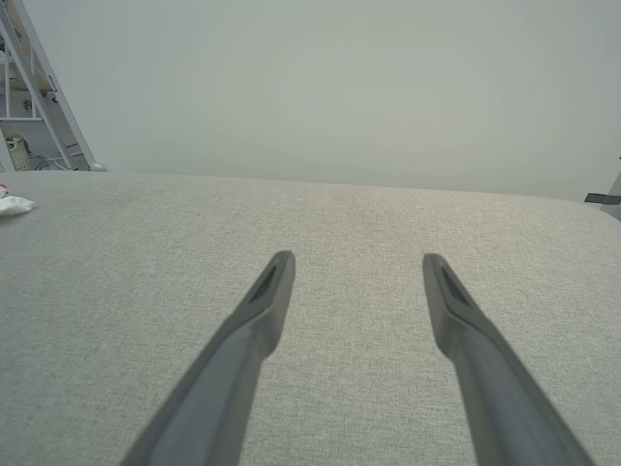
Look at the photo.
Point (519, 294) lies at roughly 0.270 m from the camera.
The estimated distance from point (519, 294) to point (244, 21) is 0.593 m.
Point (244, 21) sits 0.554 m from the camera.
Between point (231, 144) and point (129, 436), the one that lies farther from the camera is point (231, 144).
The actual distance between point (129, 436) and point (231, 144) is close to 0.602 m.
